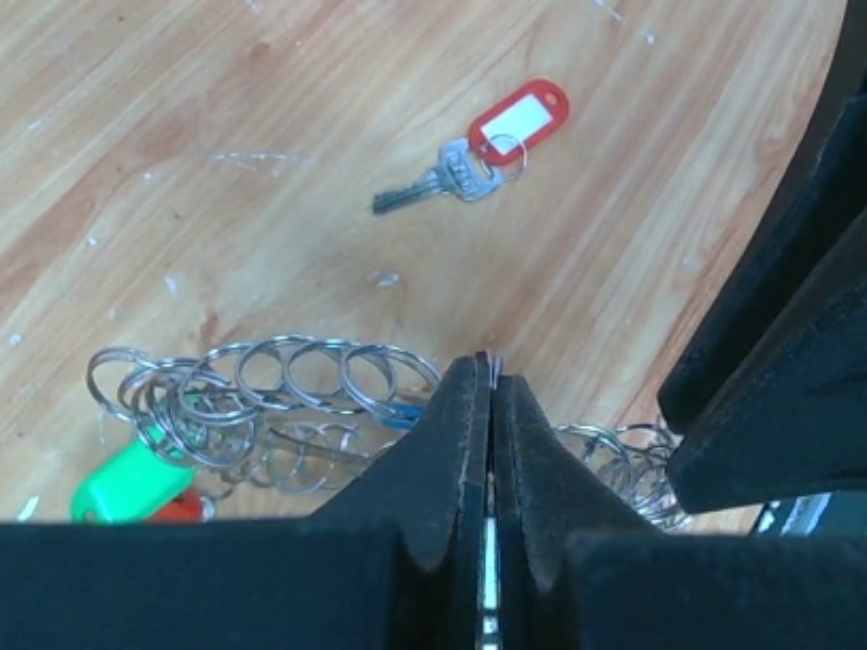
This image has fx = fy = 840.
Suppose the robot is aiming for the red-tagged key at column 535, row 107 but is positioned above the green tag at column 133, row 484 by mistake. To fix this, should it move left or right?
(A) right
(B) left
(A)

If a sheet slid horizontally across the camera's lens and covered the green tag at column 133, row 484 before the red-tagged key at column 535, row 107, which side did it come in from, right or left?
(A) right
(B) left
(B)

If the photo were flipped upside down, which of the green tag at column 133, row 484 or the red-tagged key at column 535, row 107 would end up nearer the top edge?
(A) the green tag
(B) the red-tagged key
(A)

